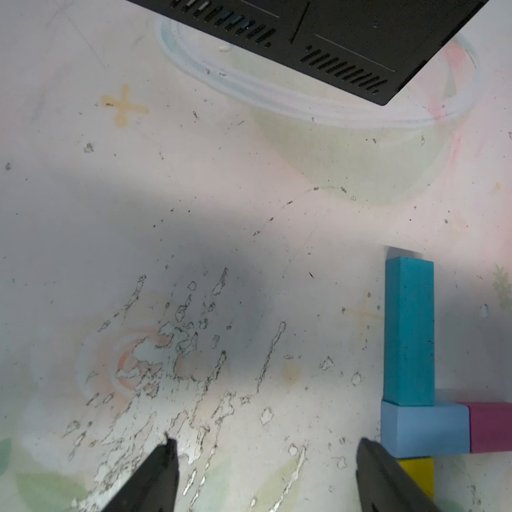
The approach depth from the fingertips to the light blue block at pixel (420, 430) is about 0.06 meters.
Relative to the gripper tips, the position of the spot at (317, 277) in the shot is higher.
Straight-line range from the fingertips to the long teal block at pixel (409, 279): 0.14 meters.
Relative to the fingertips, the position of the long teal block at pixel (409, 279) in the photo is higher.
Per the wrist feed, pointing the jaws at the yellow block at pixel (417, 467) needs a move down.
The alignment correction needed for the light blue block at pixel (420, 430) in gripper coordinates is 0.09 meters right and 0.07 meters down.
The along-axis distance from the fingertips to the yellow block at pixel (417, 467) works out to 0.05 meters.
